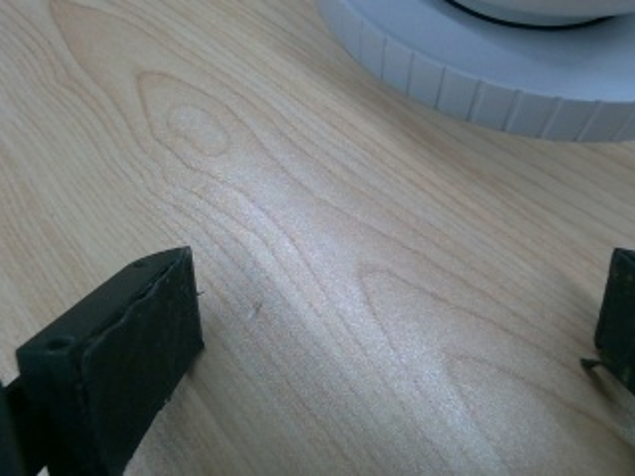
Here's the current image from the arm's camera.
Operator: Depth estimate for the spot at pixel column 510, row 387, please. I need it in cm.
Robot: I'd estimate 8.8 centimeters.
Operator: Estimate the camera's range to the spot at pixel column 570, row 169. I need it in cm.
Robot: 11.1 centimeters.
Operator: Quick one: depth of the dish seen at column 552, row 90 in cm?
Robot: Depth: 10.7 centimeters.
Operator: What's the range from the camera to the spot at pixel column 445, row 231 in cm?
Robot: Looks like 10.6 centimeters.
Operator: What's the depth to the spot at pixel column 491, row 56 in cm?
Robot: 11.5 centimeters, roughly.
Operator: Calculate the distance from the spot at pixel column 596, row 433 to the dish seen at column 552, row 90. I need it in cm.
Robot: I get 8.2 centimeters.
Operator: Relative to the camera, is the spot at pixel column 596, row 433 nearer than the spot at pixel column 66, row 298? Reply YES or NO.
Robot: YES
